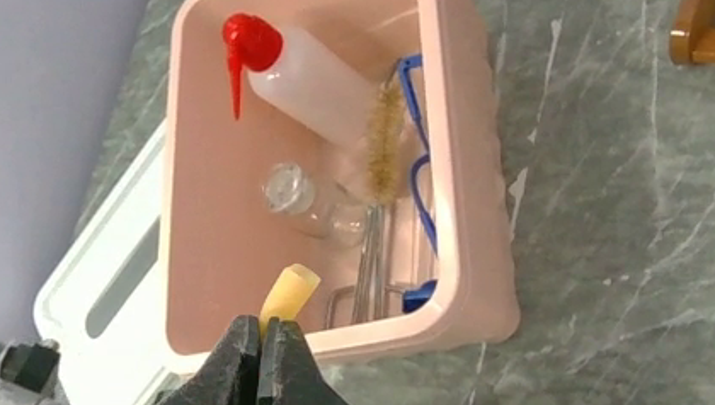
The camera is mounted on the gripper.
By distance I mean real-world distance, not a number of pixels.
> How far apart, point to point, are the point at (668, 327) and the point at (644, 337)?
14 mm
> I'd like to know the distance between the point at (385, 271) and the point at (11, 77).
471 mm
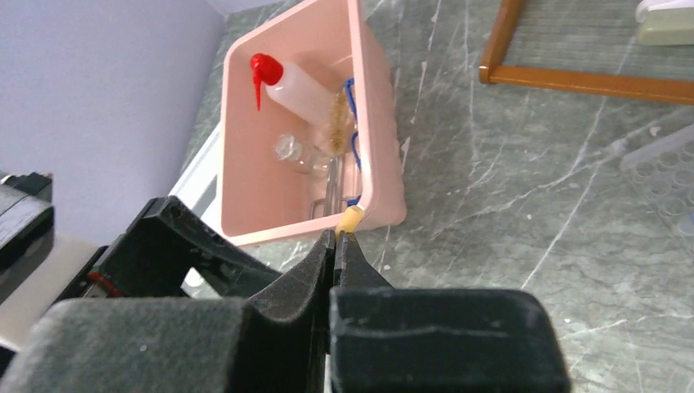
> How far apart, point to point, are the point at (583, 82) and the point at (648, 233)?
163 mm
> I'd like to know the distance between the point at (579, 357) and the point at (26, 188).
430 mm
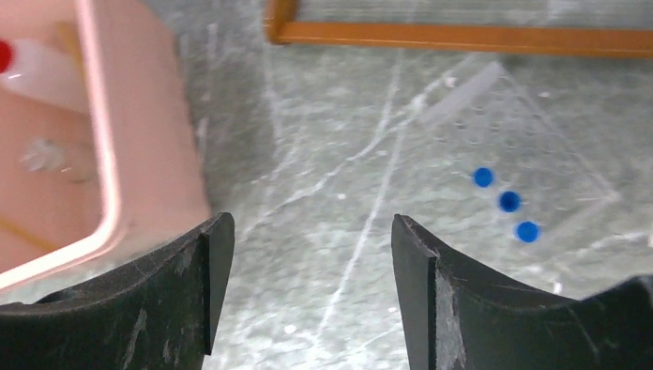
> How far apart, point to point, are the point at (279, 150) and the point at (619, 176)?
291 mm
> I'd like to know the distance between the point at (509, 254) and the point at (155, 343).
302 mm
